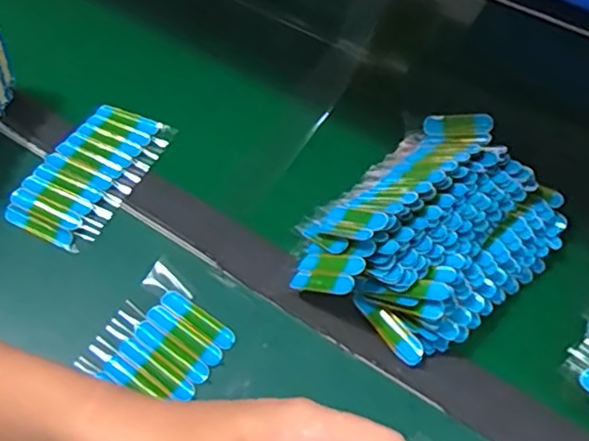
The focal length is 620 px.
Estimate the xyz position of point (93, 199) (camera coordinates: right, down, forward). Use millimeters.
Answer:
(-164, -17, 492)

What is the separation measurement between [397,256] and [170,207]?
0.611 feet

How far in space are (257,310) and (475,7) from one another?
1.751 ft

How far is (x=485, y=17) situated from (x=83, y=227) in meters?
0.573

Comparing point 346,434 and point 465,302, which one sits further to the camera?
point 465,302

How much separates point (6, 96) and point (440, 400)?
436 mm

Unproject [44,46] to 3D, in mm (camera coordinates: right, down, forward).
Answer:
(-372, -260, 883)

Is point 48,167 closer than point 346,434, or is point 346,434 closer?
point 346,434

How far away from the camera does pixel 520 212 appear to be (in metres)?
0.497

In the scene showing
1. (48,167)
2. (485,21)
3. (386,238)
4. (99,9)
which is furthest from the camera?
(99,9)

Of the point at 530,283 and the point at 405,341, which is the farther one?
the point at 530,283

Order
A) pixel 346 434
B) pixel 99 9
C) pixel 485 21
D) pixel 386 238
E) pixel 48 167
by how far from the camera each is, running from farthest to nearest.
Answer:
pixel 99 9, pixel 485 21, pixel 48 167, pixel 386 238, pixel 346 434

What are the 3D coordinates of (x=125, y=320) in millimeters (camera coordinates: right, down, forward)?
(-124, 73, 446)

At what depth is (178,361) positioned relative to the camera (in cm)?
43.6

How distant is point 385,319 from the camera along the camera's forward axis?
45.8 cm

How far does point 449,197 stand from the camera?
46.1 centimetres

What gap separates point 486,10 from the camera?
2.583 ft

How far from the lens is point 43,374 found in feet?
0.943

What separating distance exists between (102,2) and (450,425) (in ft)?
2.546

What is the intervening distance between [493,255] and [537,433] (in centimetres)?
12.1

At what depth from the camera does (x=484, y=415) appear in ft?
1.432

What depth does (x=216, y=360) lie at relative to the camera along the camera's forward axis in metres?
0.440

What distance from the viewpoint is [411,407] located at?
17.23 inches
